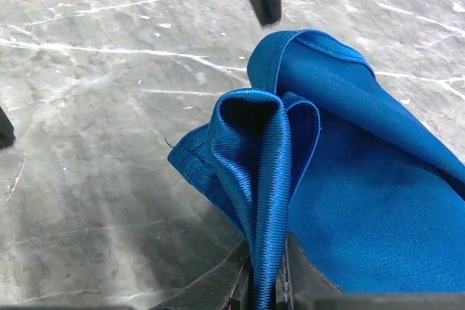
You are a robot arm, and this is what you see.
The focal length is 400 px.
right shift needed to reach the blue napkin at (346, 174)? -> yes
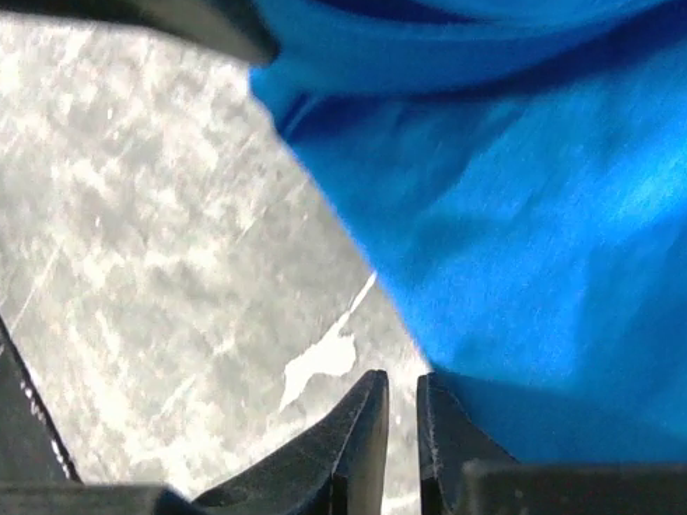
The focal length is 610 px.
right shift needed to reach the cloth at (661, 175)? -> yes
